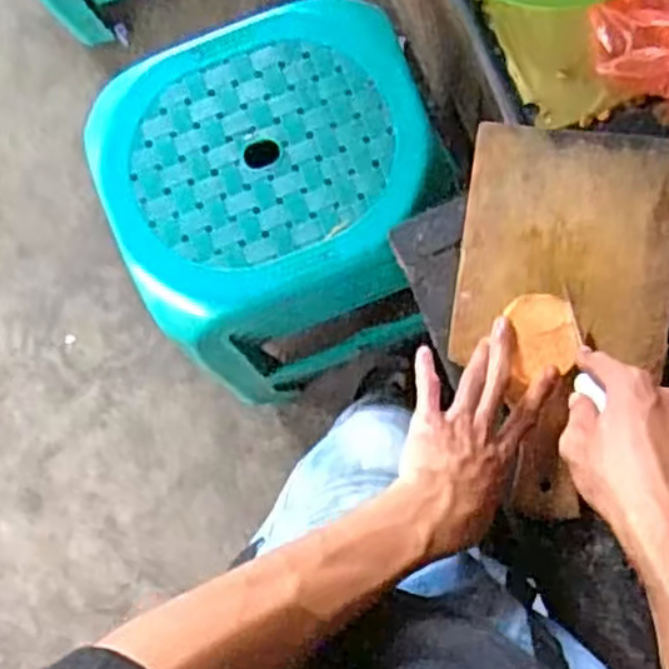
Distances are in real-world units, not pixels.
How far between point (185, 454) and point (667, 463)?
1132mm

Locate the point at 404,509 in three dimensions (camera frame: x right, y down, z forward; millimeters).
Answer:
(40, 99, 497)

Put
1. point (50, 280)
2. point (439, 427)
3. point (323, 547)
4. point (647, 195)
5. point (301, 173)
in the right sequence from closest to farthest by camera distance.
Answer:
point (323, 547) → point (439, 427) → point (647, 195) → point (301, 173) → point (50, 280)

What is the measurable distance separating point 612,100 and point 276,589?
49.2 centimetres

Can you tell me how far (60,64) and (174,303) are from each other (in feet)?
2.837

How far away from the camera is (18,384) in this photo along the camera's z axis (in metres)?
1.576

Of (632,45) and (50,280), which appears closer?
(632,45)

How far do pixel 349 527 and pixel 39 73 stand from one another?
1.332m

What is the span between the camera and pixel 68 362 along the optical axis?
153.2 centimetres

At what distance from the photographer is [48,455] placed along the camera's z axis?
1.523 metres

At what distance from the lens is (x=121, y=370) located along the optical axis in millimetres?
1488

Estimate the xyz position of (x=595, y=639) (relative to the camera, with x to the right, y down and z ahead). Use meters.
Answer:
(0.201, 0.235, 0.658)

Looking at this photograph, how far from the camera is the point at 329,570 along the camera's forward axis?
439mm

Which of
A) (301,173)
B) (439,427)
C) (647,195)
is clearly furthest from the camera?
(301,173)

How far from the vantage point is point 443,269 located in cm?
70.8

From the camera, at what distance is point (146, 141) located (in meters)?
0.860

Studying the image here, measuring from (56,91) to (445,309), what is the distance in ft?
3.607

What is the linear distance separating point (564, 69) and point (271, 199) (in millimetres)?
286

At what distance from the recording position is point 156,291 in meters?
0.872

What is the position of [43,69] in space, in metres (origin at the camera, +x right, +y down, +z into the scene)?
(-0.479, -0.438, 1.578)

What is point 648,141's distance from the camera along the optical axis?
0.677 meters
